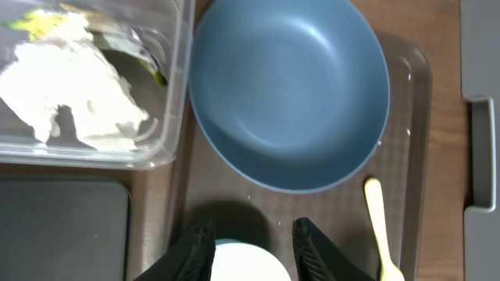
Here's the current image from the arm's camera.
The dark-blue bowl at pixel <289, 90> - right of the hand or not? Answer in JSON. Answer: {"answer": true}
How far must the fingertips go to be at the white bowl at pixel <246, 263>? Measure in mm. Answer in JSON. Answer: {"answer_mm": 142}
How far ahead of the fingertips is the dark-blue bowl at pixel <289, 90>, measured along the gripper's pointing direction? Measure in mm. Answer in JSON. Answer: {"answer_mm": 206}
